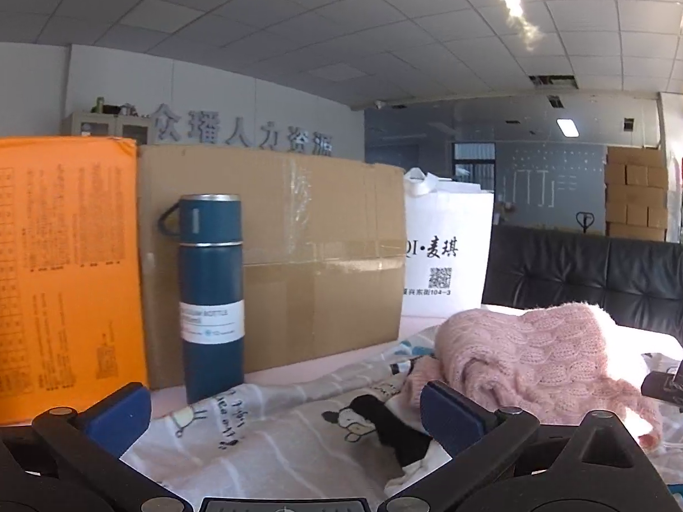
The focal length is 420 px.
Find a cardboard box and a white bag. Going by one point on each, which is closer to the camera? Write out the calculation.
Cardboard box: at (314, 256), depth ≈ 55.7 cm
White bag: at (447, 256), depth ≈ 75.0 cm
Compare the depths: 55.7 < 75.0
Closer: cardboard box
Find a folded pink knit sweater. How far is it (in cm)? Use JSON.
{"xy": [532, 352], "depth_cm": 29.2}
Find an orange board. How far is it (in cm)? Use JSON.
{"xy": [46, 267], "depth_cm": 36.2}
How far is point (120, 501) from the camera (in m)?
0.06
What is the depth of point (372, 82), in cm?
473.7
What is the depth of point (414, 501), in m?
0.06
